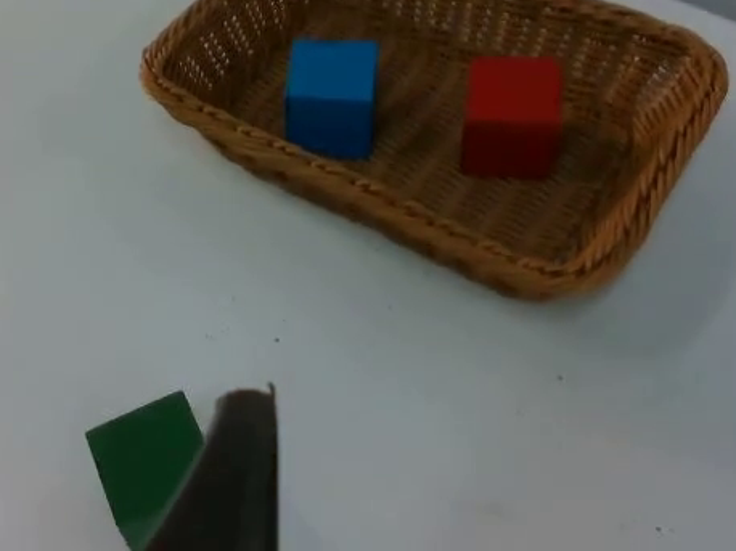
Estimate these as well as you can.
> is a 2 cm opening between the fingers too small for the red cube at (513, 102)?
yep
> Answer right or left: where is the blue cube at (331, 76) relative to the red cube at (513, 102) in the photo?
left
